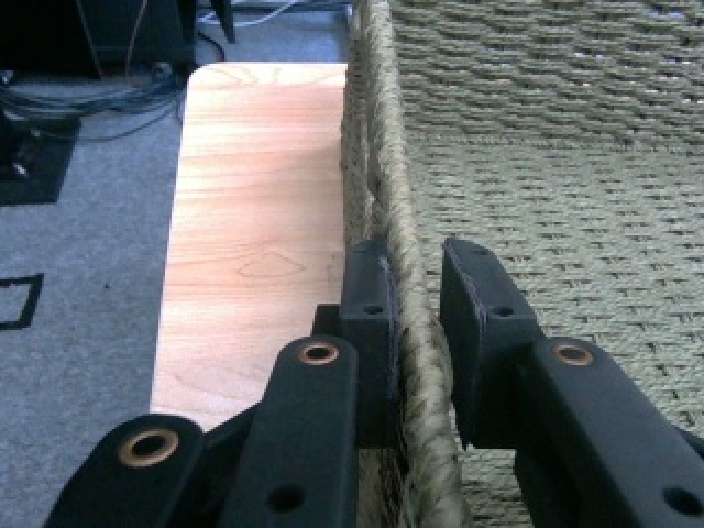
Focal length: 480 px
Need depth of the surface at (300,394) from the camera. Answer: Estimated at 63 mm.
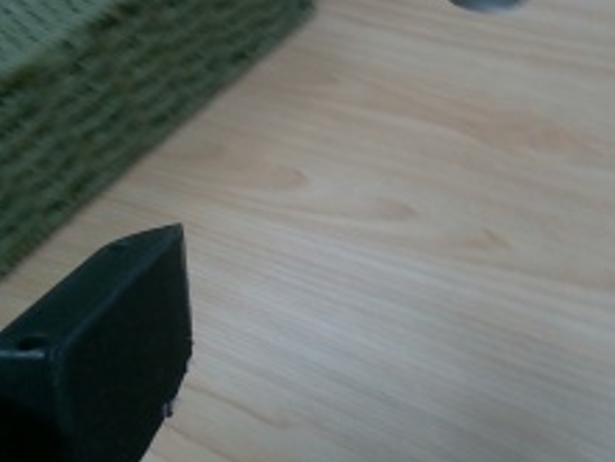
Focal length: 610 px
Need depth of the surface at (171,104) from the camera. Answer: Estimated at 277 mm.
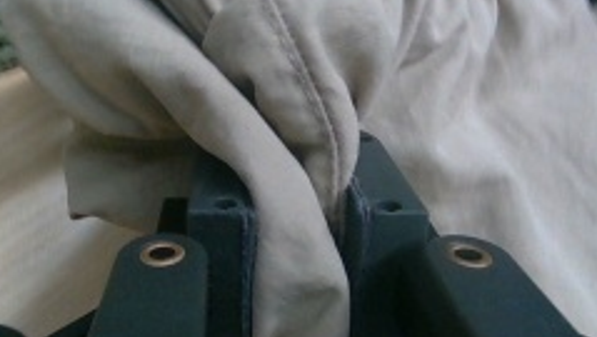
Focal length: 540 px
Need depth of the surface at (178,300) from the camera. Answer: Estimated at 63 mm.
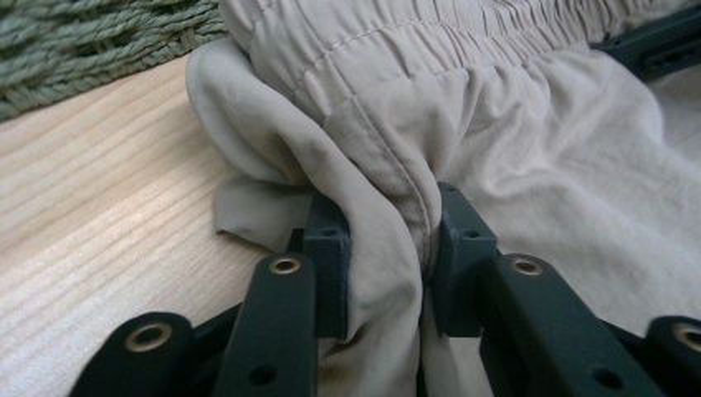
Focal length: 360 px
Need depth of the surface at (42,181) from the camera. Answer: Estimated at 105 mm.
